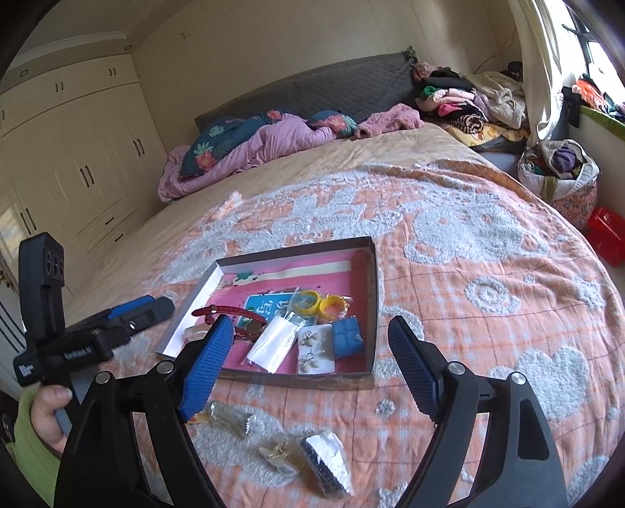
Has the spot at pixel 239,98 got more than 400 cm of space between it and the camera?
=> No.
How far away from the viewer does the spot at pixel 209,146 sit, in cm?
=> Its depth is about 136.5 cm.
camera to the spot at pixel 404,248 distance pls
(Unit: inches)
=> It's about 14.5 in away.
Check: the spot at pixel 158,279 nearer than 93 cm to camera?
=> Yes.
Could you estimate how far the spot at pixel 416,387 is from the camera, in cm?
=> Estimated at 7.9 cm.
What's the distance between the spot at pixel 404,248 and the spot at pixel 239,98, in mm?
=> About 2239 mm, straight-line.
